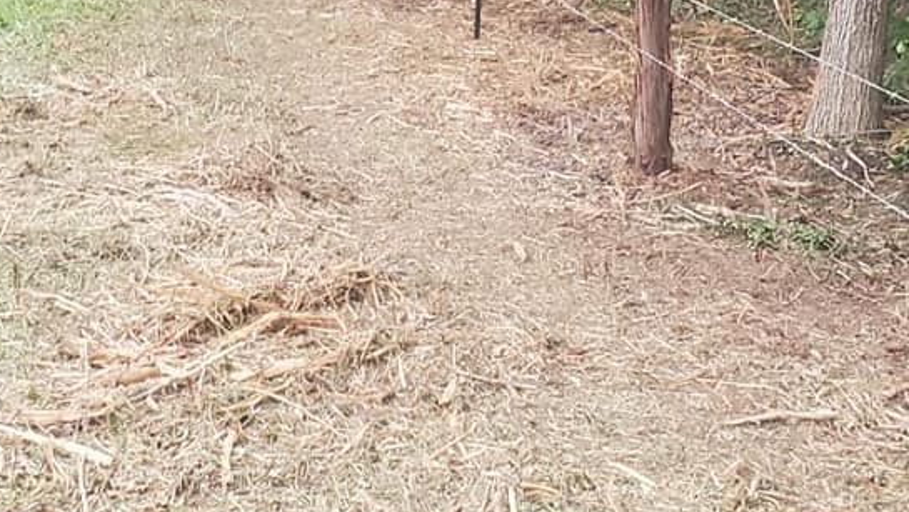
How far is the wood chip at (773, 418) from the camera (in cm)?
324.4
